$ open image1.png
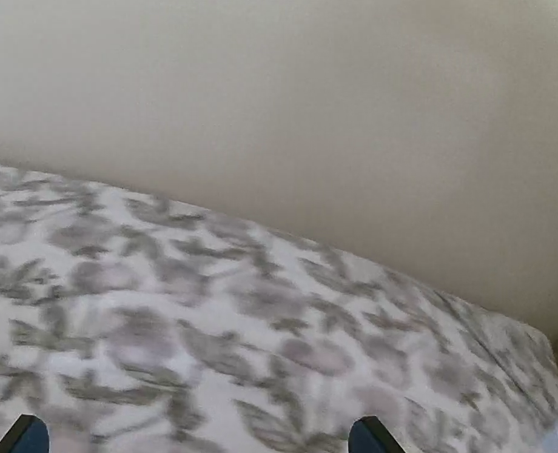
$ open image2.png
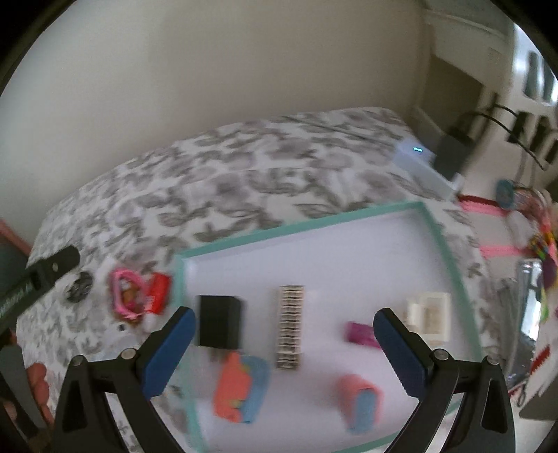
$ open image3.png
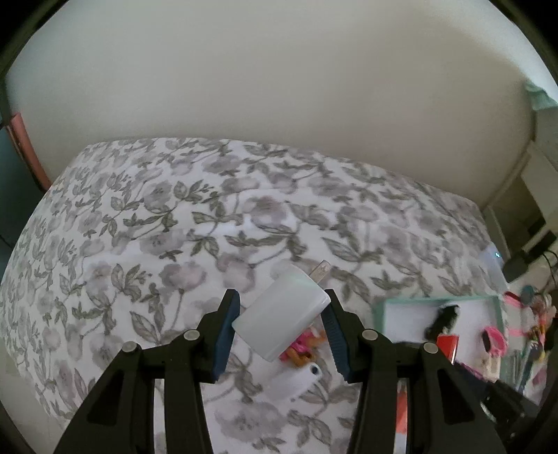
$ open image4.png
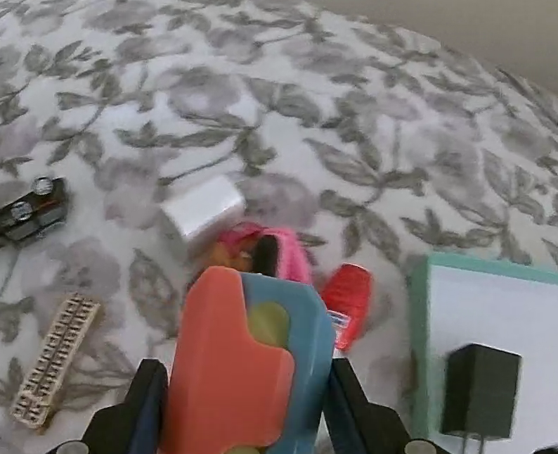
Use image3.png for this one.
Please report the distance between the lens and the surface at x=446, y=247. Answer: 12.4 inches
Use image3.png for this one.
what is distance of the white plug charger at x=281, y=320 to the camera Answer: 3.5 inches
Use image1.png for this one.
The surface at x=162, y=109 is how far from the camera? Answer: 16.2 inches
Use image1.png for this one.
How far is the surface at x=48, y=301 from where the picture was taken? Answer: 11.1 inches
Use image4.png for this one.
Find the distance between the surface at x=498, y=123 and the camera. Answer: 15.2 inches
